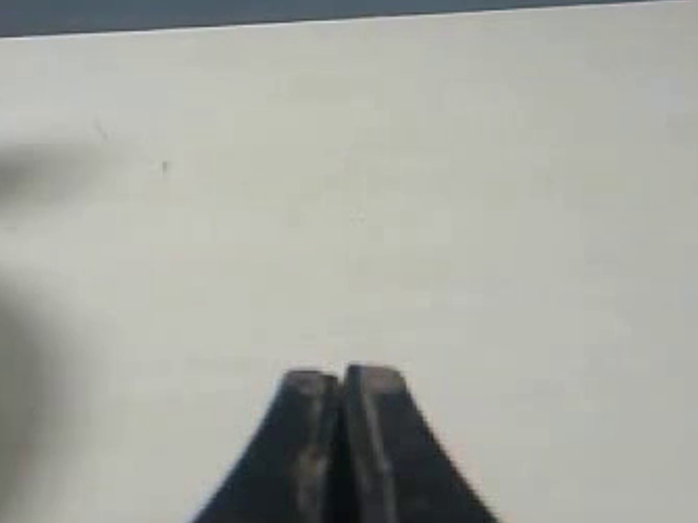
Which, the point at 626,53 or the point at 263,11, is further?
the point at 263,11

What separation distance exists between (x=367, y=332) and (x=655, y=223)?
15.0 centimetres

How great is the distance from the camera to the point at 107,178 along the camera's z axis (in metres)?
0.523

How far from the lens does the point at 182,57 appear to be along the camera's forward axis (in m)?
0.634

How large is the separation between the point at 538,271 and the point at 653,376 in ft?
0.240

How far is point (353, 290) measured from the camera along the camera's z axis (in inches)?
17.41

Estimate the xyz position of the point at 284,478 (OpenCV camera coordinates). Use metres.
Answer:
(-0.006, 0.019, 0.091)

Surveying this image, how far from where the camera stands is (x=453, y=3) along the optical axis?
0.971 meters

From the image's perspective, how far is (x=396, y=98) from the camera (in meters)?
0.579

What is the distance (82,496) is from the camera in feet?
1.179

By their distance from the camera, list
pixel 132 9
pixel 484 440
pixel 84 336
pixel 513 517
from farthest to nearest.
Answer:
1. pixel 132 9
2. pixel 84 336
3. pixel 484 440
4. pixel 513 517

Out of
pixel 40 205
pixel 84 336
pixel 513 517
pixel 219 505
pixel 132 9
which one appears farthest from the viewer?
pixel 132 9

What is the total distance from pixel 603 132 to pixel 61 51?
0.343 meters

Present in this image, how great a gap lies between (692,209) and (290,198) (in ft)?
0.625

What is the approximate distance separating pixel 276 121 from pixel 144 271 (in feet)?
0.469

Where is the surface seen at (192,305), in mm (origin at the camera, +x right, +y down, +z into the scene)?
(-66, 18, 439)

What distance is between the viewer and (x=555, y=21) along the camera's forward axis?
2.154 feet

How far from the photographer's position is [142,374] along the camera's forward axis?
0.406m

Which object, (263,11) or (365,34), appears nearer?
(365,34)

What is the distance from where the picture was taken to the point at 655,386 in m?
0.391

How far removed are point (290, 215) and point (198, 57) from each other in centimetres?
19.0

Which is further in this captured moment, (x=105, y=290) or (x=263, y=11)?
(x=263, y=11)

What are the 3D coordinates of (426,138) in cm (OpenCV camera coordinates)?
(4.1, -6.6, 54.4)
